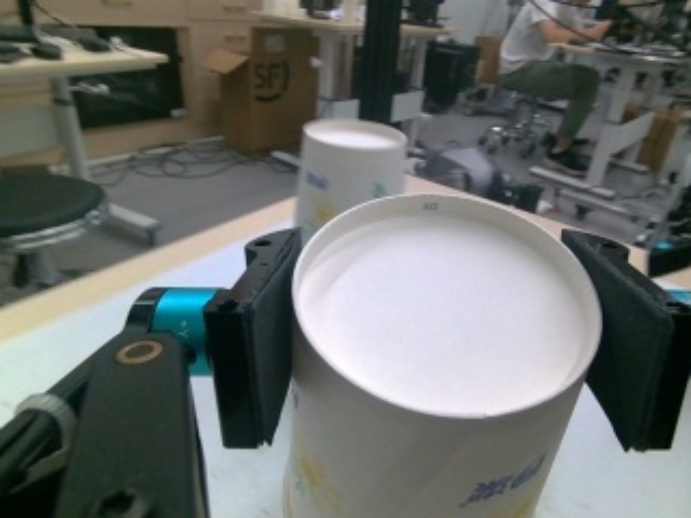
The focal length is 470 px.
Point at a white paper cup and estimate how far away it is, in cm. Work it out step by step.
Location: (353, 154)
Endpoints: (298, 176), (402, 184)
Span in the image = √((402 - 298)² + (184 - 176)²) = 104 px
Actual span ≈ 5.3 cm
Distance = focal length × actual span / span in the image = 470 × 5.3 / 104 = 24.0 cm
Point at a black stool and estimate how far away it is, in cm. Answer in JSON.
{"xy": [11, 214], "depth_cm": 91.6}
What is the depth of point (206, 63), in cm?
241.9
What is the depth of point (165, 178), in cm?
221.9
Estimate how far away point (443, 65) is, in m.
3.834
